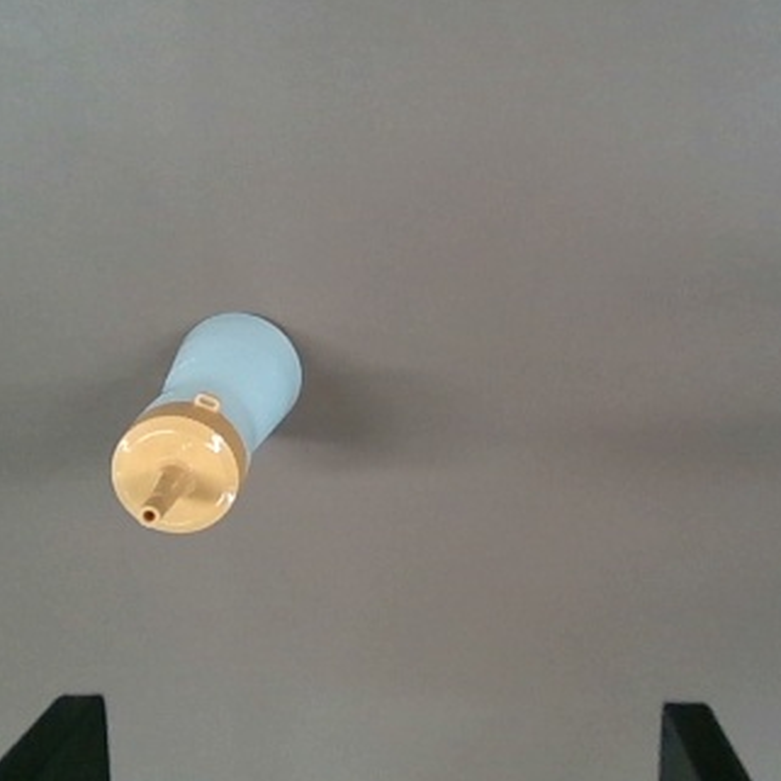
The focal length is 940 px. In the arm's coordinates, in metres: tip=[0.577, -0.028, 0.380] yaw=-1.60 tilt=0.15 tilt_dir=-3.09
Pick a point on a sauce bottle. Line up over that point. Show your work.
Sauce bottle: at (200, 426)
Going straight down, the gripper lands at: (419, 304)
Error right in the picture ≈ -0.088 m
Error up in the picture ≈ -0.020 m
Picture right, in the arm's axes = (cos(yaw), sin(yaw)) = (cos(-1.60), sin(-1.60)) = (-0.029, -1.000)
Picture up, in the arm's axes = (-sin(yaw), cos(yaw)) = (1.000, -0.029)
Move = error right * picture right + error up * picture up = -0.088 * (-0.029, -1.000) + (-0.020) * (1.000, -0.029) = (-0.017, 0.089) m
Target = tip + move = (0.577, -0.028) + (-0.017, 0.089) = (0.560, 0.061) m
Length of the move = sqrt((-0.017)^2 + 0.089^2) = 0.091 m
Lined up to begin with (within 0.02 m)? 0.091 >= 0.02, so no
